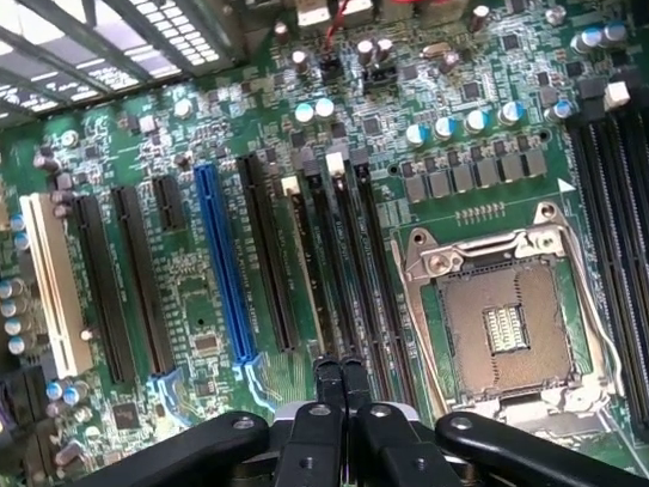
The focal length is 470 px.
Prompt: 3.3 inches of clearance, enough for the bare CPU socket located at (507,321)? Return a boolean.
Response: True

